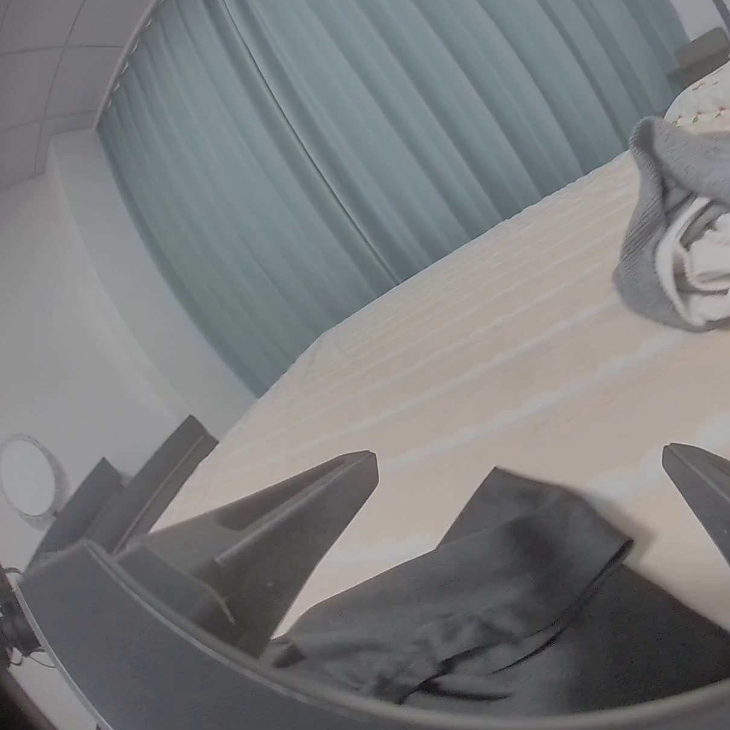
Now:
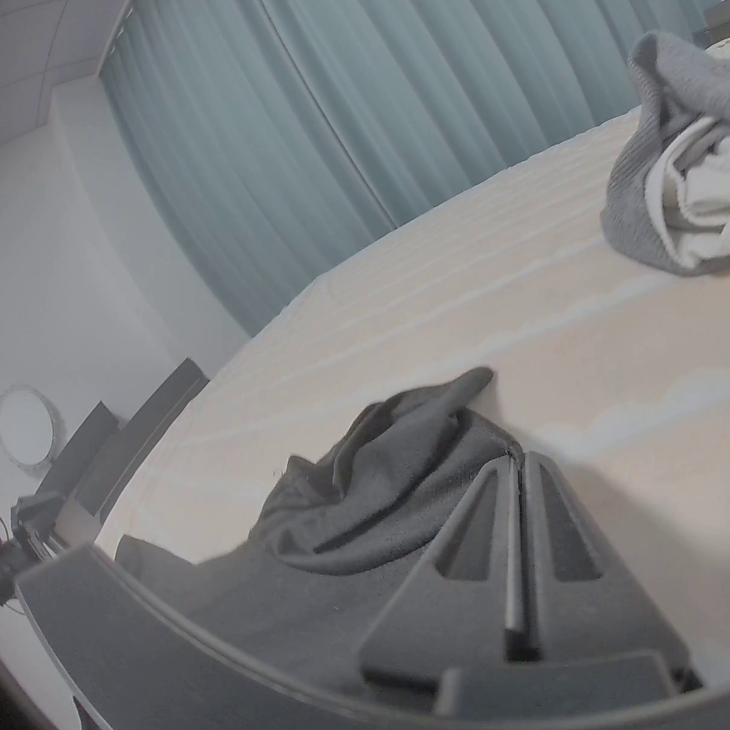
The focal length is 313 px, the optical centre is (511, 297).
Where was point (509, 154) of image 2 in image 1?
[503, 206]
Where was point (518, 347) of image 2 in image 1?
[561, 406]
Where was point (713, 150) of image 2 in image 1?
[712, 225]
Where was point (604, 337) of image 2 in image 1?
[636, 392]
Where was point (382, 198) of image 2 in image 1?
[383, 256]
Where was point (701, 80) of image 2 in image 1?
[697, 167]
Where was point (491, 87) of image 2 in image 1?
[482, 142]
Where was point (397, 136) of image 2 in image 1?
[394, 194]
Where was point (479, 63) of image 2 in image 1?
[469, 120]
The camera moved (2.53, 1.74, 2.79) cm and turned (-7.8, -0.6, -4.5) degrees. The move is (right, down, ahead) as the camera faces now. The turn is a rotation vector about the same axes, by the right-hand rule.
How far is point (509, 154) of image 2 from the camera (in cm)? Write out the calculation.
In image 1: (503, 206)
Lens distortion: too large to triangulate
Estimated depth ≈ 123.0 cm
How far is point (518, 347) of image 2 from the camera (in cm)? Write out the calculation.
In image 1: (561, 406)
Lens distortion: small
Without the rotation = (561, 406) rotated by (7.8, 0.6, 4.5) degrees = (556, 364)
Disparity in x = 556 − 518 = 38 px
Pixels from centre = 556 − 511 = 45 px
Depth = (focal length × move right − pixels from centre × move ahead) ÷ disparity = (313 × 2.53 − 45 × 2.79) ÷ 38 = (791.89 − 125.55) ÷ 38 = 666.34 ÷ 38 = 17.5 cm
